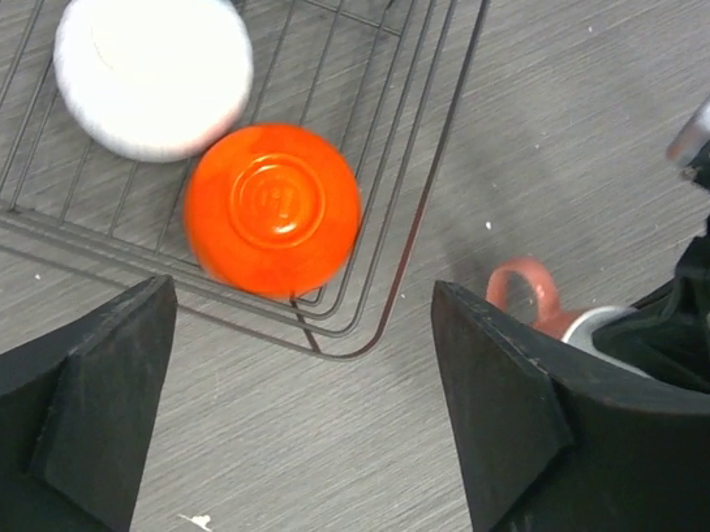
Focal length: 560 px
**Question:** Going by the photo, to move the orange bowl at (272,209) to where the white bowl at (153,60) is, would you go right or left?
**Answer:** left

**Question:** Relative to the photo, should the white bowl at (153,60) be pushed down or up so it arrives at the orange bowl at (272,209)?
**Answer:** down

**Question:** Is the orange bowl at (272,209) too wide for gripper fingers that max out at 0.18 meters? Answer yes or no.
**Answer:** no

